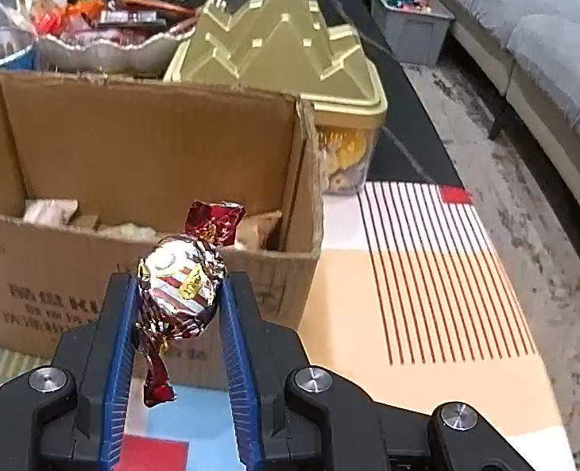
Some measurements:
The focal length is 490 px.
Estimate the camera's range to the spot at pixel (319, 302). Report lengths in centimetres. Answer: It's about 40.1 centimeters away.
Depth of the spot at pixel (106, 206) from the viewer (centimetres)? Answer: It's 39.8 centimeters away.
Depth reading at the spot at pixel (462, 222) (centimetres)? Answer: I'd estimate 49.6 centimeters.
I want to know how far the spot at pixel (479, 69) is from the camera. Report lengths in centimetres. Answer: The spot at pixel (479, 69) sits about 176.6 centimeters away.
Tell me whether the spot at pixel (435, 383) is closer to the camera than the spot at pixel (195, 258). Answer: no
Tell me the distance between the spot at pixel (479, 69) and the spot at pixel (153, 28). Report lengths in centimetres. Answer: Around 160.4 centimeters.
